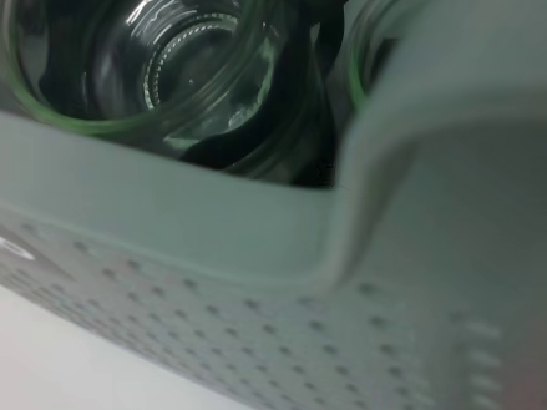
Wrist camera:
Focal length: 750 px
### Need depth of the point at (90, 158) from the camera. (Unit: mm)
76

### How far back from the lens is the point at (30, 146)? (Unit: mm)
79

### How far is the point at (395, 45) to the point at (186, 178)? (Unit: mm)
175

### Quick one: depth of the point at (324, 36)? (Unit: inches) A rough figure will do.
10

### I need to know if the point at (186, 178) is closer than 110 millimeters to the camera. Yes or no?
yes

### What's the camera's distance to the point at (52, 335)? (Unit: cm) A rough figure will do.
25

